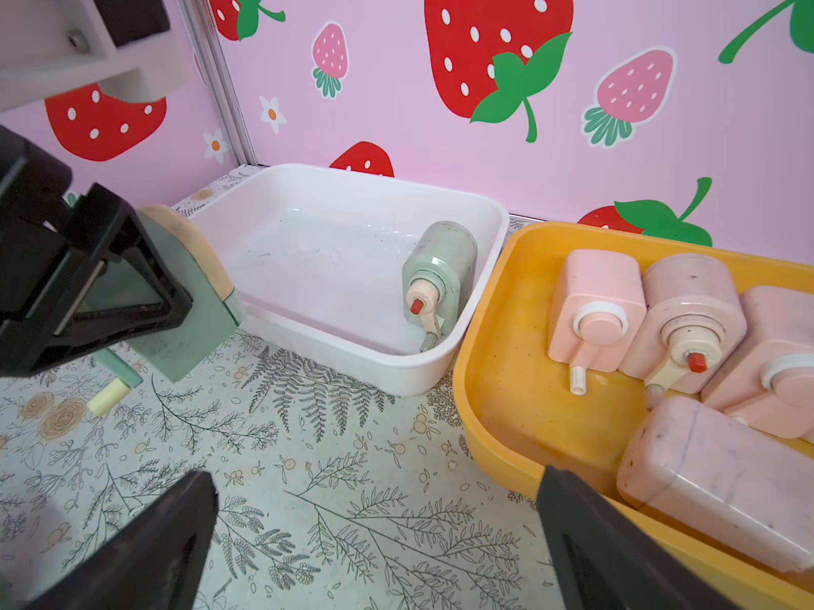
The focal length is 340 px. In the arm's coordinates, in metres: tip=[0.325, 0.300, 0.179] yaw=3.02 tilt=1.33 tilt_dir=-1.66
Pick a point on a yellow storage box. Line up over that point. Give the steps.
Yellow storage box: pixel (500, 422)
Going straight down, the gripper lands: below the picture
Offset right in the picture ≈ 0.083 m
Offset up in the picture ≈ 0.113 m
Picture right, in the arm's axes = (cos(yaw), sin(yaw)) = (cos(3.02), sin(3.02)) = (-0.993, 0.121)
Picture up, in the arm's axes = (-sin(yaw), cos(yaw)) = (-0.121, -0.993)
Move = offset right · picture right + offset up · picture up = 0.083 · (-0.993, 0.121) + 0.113 · (-0.121, -0.993) = (-0.096, -0.102) m
Target = tip + move = (0.325, 0.300) + (-0.096, -0.102) = (0.229, 0.198) m
Length of the move = √((-0.096)² + (-0.102)²) = 0.140 m
Lined up before the move (within 0.02 m)? 0.140 ≥ 0.02, so no
